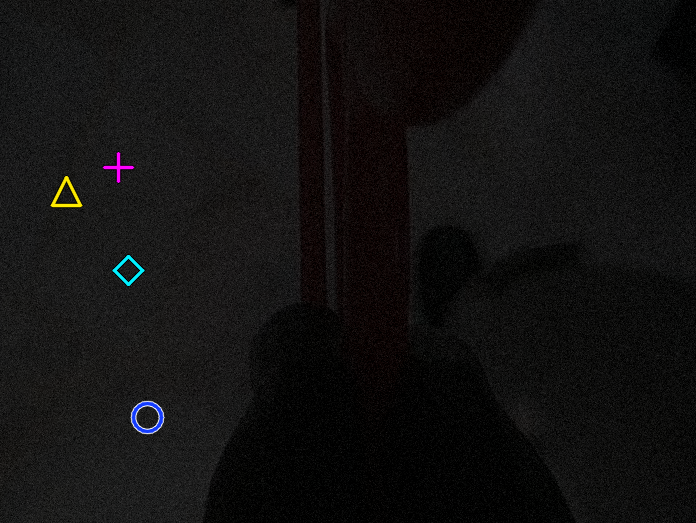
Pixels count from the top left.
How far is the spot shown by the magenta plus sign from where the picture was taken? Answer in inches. Roughly 24.5 inches
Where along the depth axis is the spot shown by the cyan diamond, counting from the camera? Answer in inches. Roughly 24.9 inches
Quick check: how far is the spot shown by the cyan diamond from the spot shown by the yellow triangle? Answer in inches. Roughly 4.4 inches
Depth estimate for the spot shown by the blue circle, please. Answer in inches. Roughly 25.4 inches
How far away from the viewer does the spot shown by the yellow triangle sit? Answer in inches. Roughly 24.8 inches
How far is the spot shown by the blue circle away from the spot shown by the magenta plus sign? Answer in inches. Roughly 11.0 inches
